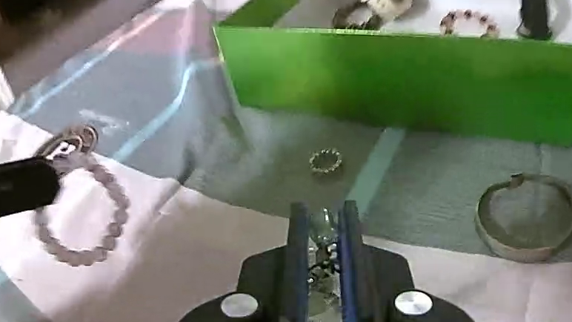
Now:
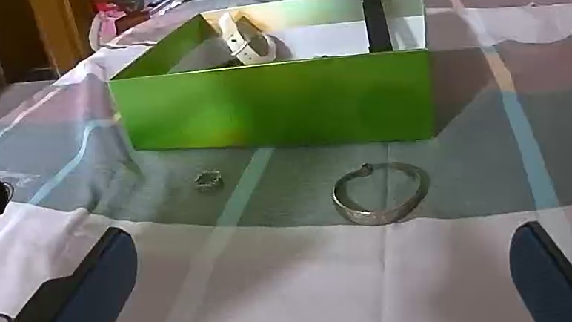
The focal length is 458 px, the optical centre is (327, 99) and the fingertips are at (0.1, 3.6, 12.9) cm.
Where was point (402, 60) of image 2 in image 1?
[571, 53]
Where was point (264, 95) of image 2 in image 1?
[400, 65]
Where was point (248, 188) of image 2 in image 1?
[373, 182]
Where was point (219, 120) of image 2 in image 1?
[343, 86]
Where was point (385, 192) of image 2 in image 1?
[535, 217]
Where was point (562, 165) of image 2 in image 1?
out of view
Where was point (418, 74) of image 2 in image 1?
out of view
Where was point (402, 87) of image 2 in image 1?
[567, 83]
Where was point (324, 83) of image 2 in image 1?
[473, 63]
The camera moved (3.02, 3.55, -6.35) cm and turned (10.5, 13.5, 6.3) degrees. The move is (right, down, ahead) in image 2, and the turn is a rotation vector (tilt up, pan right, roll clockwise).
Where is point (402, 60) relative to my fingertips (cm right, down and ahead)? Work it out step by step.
Same point in image 1: (571, 53)
Lens distortion: too large to triangulate
Estimated depth ≈ 31.7 cm
Right of the camera = (x − centre x) × depth ÷ focal length = (402 − 327) × 31.7 ÷ 458 = 5.2 cm
Down from the camera = (y − centre y) × depth ÷ focal length = (60 − 99) × 31.7 ÷ 458 = -2.7 cm
From the fingertips = (right, down, depth) − fingertips = (5.2, -2.7, 31.7) − (0.1, 3.6, 12.9) = (5.1, -6.3, 18.8) cm
Between the fingers? no
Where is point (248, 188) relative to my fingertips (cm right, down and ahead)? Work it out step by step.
Same point in image 1: (373, 182)
Lens distortion: small
Without the rotation = (373, 182) rotated by (-10.5, -13.5, -6.3) degrees = (278, 273)
Disparity in y = 273 − 188 = 85 px
Pixels from centre = 273 − 99 = 174 px
Depth = (focal length × move down − pixels from centre × move ahead) ÷ disparity = (458 × 3.55 − 174 × (-6.35)) ÷ 85 = (1625.9 − (-1104.9)) ÷ 85 = 2730.8 ÷ 85 = 32.1 cm
Right of the camera ≈ -5.6 cm
Down from the camera ≈ 6.4 cm
From the fingertips = (right, down, depth) − fingertips = (-5.6, 6.4, 32.1) − (0.1, 3.6, 12.9) = (-5.7, 2.8, 19.2) cm
Between the fingers? no
